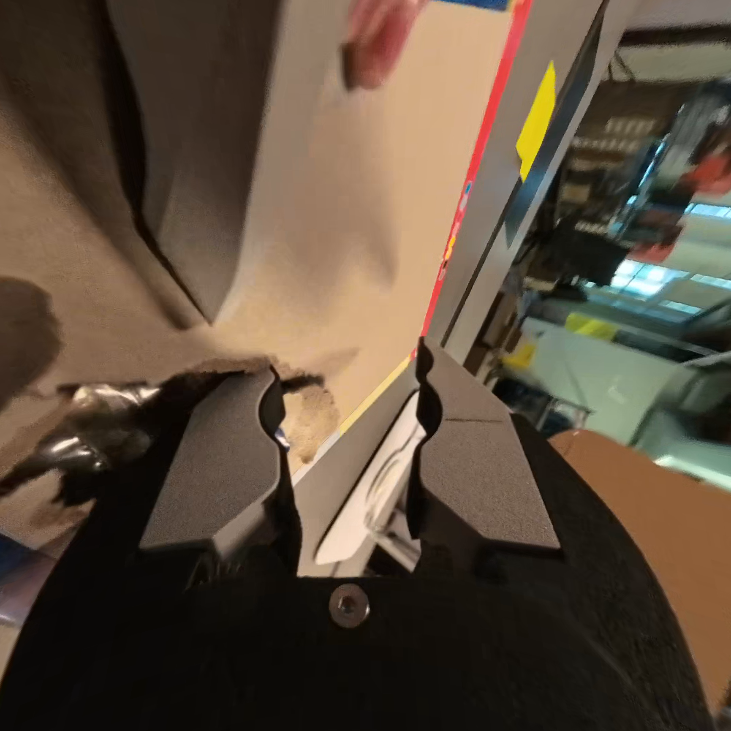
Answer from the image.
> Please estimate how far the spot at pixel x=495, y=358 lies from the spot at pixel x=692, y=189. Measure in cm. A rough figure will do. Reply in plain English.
Between the spot at pixel x=495, y=358 and the spot at pixel x=692, y=189, the distance is 237 cm.
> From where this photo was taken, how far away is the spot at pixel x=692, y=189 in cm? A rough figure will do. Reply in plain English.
The spot at pixel x=692, y=189 has a depth from the camera of 325 cm.
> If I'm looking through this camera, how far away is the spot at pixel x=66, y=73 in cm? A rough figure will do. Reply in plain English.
Relative to the camera, the spot at pixel x=66, y=73 sits at a depth of 5 cm.
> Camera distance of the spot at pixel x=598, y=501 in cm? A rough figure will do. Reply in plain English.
The spot at pixel x=598, y=501 is at a depth of 7 cm.
